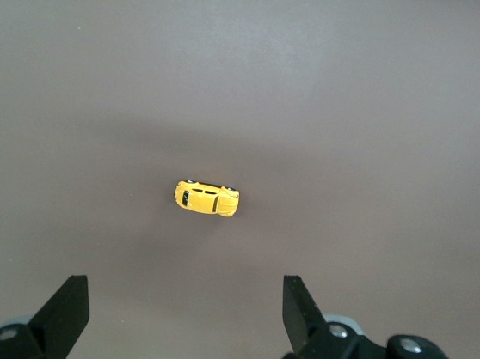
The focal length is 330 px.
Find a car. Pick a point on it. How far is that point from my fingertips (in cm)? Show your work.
Where the fingertips would meet: pixel (186, 282), depth ~ 16.4 cm
Car: pixel (201, 197), depth ~ 53.5 cm
Forward = object depth - fingertip depth = 53.5 - 16.4 = 37.1 cm
Right of the fingertips ~ 0.1 cm
Down from the fingertips ~ 0.4 cm
Total distance = sqrt(forward**2 + right**2 + down**2) = sqrt(37.1**2 + 0.1**2 + 0.4**2) = 37.1 cm
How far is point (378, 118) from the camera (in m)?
0.524
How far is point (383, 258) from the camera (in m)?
0.575
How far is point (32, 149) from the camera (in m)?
0.574
